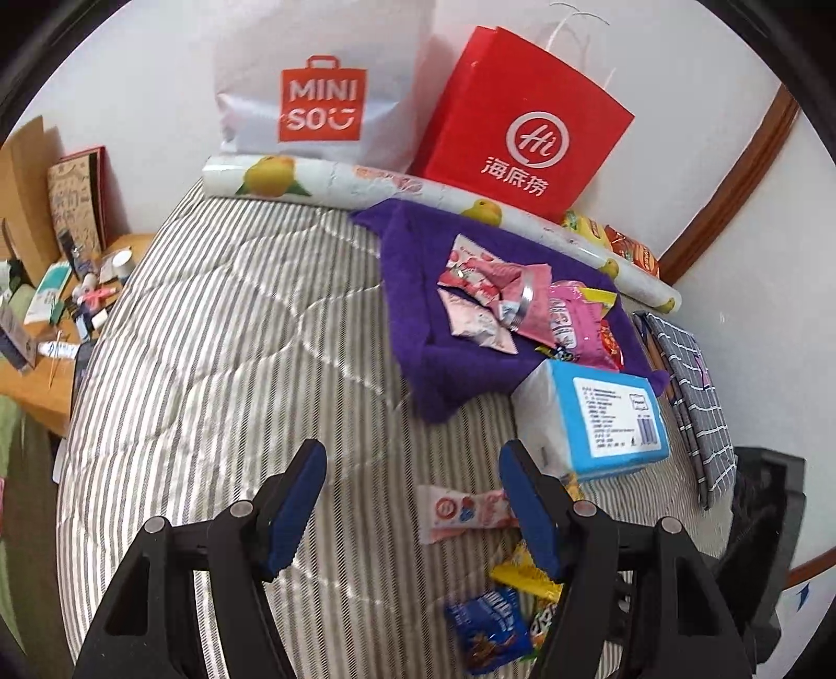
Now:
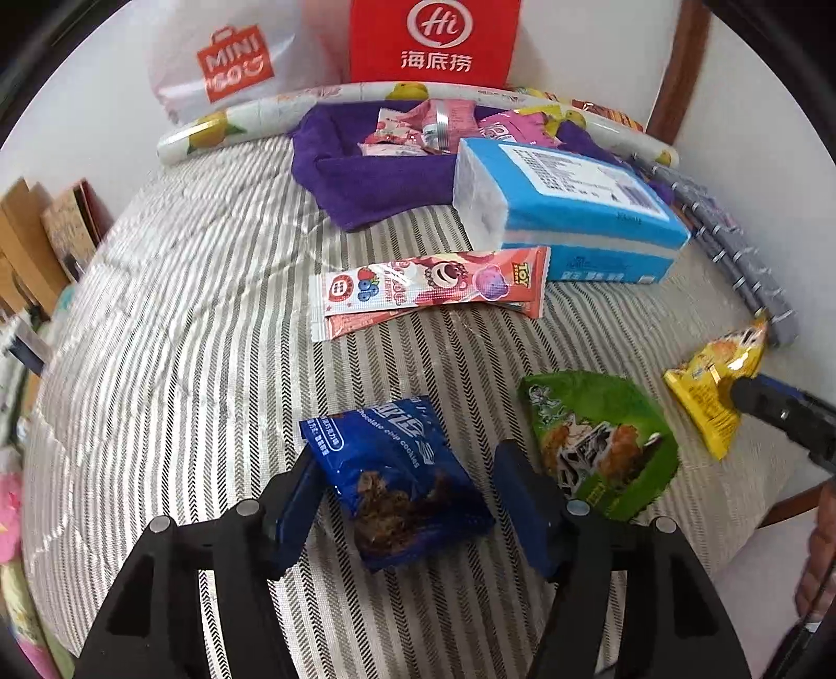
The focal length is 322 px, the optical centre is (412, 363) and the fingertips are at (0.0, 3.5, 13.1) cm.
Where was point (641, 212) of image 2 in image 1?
[645, 450]
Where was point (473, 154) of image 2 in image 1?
[554, 387]
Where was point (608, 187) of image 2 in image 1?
[632, 427]
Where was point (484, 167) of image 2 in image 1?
[560, 410]
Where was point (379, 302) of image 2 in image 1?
[472, 523]
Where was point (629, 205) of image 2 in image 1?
[640, 446]
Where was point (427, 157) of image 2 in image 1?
[508, 352]
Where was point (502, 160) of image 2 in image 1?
[574, 405]
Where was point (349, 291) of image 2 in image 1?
[454, 513]
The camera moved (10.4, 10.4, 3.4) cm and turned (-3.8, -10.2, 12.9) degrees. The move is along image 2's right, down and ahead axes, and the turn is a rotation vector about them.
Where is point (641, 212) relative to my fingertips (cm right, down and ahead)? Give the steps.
In image 1: (645, 450)
Lens distortion: too large to triangulate
Depth ≈ 14.4 cm
Right of the camera ≈ 14.1 cm
Down from the camera ≈ -9.2 cm
From the fingertips = (right, down, depth) - fingertips = (14.1, -9.2, 14.4) - (0.0, 3.5, 13.1) = (14.1, -12.7, 1.3) cm
Between the fingers? no
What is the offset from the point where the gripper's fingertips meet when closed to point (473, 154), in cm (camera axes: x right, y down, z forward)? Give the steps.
In image 1: (554, 387)
Lens distortion: too large to triangulate
Depth ≈ 15.9 cm
Right of the camera ≈ 3.6 cm
Down from the camera ≈ -12.4 cm
From the fingertips = (right, down, depth) - fingertips = (3.6, -12.4, 15.9) - (0.0, 3.5, 13.1) = (3.6, -15.9, 2.8) cm
Between the fingers? no
